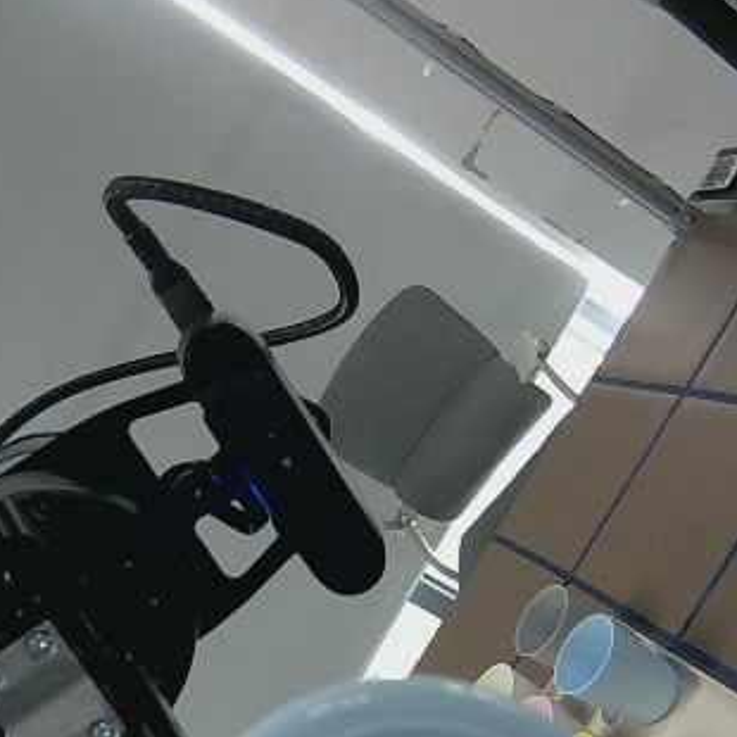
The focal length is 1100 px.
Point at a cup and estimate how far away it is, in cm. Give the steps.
Position in the image: (612, 669)
Opposite edges: (565, 644), (673, 698)
Size in the image = sqrt((673 - 565)^2 + (698 - 644)^2) = 121 px
Real size ≈ 10.1 cm
Depth = focal length * real size / size in the image = 1100 * 10.1 / 121 = 91.8 cm
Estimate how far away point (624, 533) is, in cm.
117.2
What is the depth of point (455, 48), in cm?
131.9
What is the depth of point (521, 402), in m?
2.384
